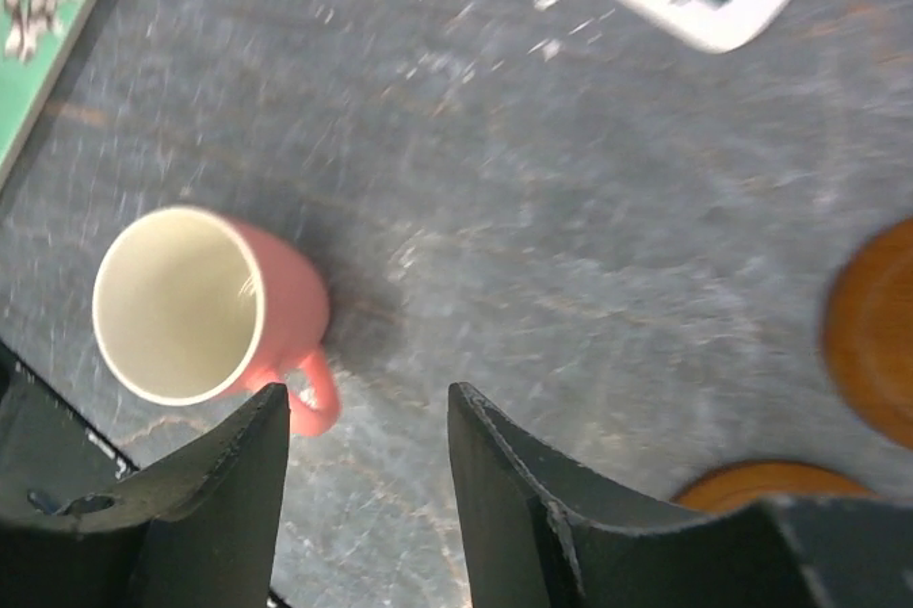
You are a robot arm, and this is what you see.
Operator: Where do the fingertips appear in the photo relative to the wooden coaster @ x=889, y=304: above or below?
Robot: below
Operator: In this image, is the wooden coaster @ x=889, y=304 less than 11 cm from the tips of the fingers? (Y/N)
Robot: N
